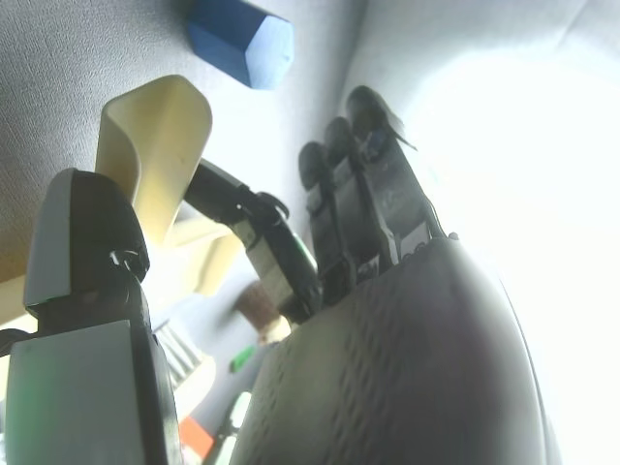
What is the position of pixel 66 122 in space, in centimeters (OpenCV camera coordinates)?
(-10.2, -4.8, 12.0)

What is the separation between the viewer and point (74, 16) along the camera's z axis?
0.10 metres

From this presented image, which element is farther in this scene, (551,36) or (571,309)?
(571,309)

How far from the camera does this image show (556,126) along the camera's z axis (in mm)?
207

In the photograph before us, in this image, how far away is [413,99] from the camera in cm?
25.5

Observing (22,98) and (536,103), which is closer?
(22,98)

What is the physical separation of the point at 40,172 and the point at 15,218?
21 millimetres

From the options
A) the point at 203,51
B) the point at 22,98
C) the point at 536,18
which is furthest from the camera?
the point at 536,18

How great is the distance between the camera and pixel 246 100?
192mm

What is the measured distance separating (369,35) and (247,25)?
154 millimetres

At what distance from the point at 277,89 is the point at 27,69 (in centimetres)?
13.3

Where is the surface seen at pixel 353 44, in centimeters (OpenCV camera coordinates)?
(1.7, -15.9, 24.8)

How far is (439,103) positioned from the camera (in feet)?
0.81

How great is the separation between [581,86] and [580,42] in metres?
0.03

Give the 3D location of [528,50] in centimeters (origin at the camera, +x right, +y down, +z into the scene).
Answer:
(11.9, -11.9, 19.0)

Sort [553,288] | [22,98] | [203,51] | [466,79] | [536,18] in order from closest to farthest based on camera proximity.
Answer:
[22,98]
[203,51]
[536,18]
[466,79]
[553,288]

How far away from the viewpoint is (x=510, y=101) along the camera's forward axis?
0.708 feet

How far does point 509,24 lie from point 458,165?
0.339 ft

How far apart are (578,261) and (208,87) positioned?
302 mm

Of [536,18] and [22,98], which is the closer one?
[22,98]

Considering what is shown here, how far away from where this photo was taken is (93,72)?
11.8cm

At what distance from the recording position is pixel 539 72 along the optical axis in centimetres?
19.3

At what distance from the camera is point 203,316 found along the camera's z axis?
12.33 inches
